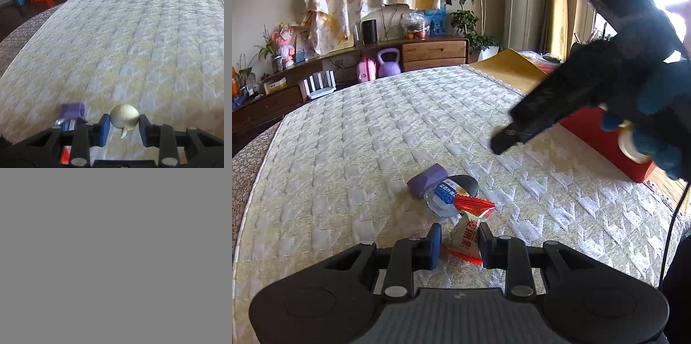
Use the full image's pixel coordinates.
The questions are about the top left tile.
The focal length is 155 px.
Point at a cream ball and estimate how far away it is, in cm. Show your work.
Location: (124, 116)
Endpoints: (113, 126), (135, 108)
Span in the image = √((135 − 113)² + (126 − 108)²) = 28 px
Real span ≈ 2.5 cm
Depth = focal length × real span ÷ span in the image = 155 × 2.5 ÷ 28 = 13.8 cm
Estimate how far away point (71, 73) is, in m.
0.258
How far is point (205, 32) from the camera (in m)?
0.276
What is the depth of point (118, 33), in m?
0.303
